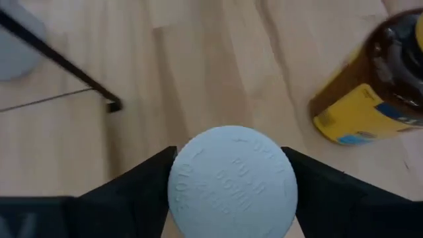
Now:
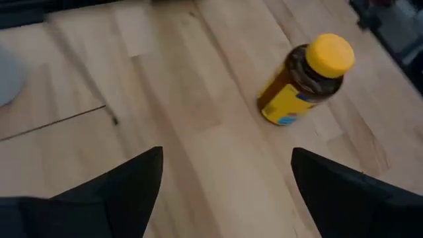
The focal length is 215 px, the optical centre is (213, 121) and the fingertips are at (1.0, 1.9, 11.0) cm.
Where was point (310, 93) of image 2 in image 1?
[408, 106]
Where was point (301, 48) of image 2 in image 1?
[408, 17]
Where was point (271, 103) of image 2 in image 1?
[330, 110]
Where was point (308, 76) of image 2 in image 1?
[414, 73]
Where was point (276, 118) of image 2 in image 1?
[337, 134]
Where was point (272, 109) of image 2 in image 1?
[332, 120]
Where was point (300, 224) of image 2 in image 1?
out of view
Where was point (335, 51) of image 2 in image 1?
out of view
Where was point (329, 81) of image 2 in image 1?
out of view
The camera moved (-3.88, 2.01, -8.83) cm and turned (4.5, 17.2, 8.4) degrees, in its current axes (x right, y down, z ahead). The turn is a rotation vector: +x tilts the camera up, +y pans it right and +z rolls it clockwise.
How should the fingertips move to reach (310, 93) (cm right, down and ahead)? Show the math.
Same point in image 1: (408, 106)
Lens distortion: small
Corrected for the turn = (408, 106) rotated by (-4.5, -17.2, -8.4) degrees = (311, 105)
Parallax in y = 105 − 93 = 12 px
Pixels from centre = 105 − 121 = -16 px
Depth = (focal length × move down − pixels from centre × move ahead) / parallax = (215 × 2.01 − (-16) × (-8.83)) / 12 = (432.15 − 141.28) / 12 = 290.87 / 12 = 24.2 cm
Right of the camera = (x − centre x) × depth / focal length = (310 − 213) × 24.2 / 215 = 10.9 cm
Down from the camera = (y − centre y) × depth / focal length = (93 − 121) × 24.2 / 215 = -3.2 cm
From the fingertips = (right, down, depth) − fingertips = (10.9, -3.2, 24.2) − (1.0, 1.9, 11.0) = (9.9, -5.1, 13.2) cm
Between the fingers? no
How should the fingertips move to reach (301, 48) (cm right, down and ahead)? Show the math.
Same point in image 1: (408, 17)
Lens distortion: small
Corrected for the turn = (408, 17) rotated by (-4.5, -17.2, -8.4) degrees = (298, 35)
Parallax in y = 35 − 48 = -13 px
Pixels from centre = 35 − 121 = -86 px
Depth = (focal length × move down − pixels from centre × move ahead) / parallax = (215 × 2.01 − (-86) × (-8.83)) / (-13) = (432.15 − 759.38) / (-13) = -327.23 / (-13) = 25.2 cm
Right of the camera = (x − centre x) × depth / focal length = (301 − 213) × 25.2 / 215 = 10.3 cm
Down from the camera = (y − centre y) × depth / focal length = (48 − 121) × 25.2 / 215 = -8.6 cm
From the fingertips = (right, down, depth) − fingertips = (10.3, -8.6, 25.2) − (1.0, 1.9, 11.0) = (9.3, -10.5, 14.2) cm
Between the fingers? no
